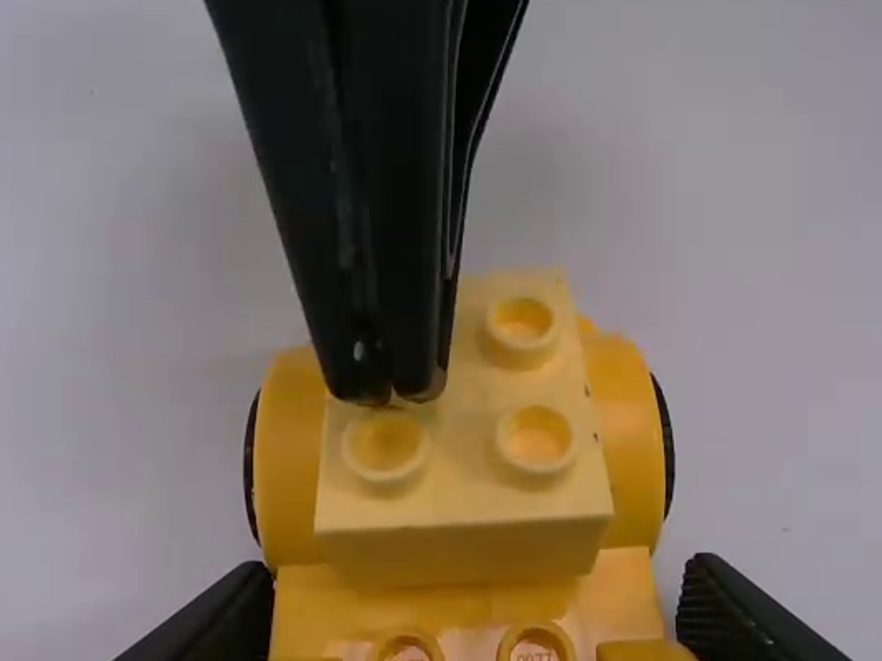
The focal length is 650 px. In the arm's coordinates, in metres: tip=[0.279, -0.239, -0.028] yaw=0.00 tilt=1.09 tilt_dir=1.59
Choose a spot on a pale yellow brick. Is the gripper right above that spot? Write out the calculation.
Pale yellow brick: pixel (463, 510)
Spot straight below the gripper: (480, 595)
Error right in the image ≈ -0.001 m
Error up in the image ≈ -0.001 m
Image right, in the arm's axes = (cos(yaw), sin(yaw)) = (cos(0.00), sin(0.00)) = (1.000, 0.000)
Image up, in the arm's axes = (-sin(yaw), cos(yaw)) = (0.000, 1.000)
Move = error right × image right + error up × image up = -0.001 × (1.000, 0.000) + (-0.001) × (0.000, 1.000) = (-0.001, -0.001) m
New position = tip + move = (0.279, -0.239) + (-0.001, -0.001) = (0.278, -0.240) m
Length of the move = √((-0.001)² + (-0.001)²) = 0.001 m
Lined up (within 0.02 m)? 0.001 < 0.02, so yes
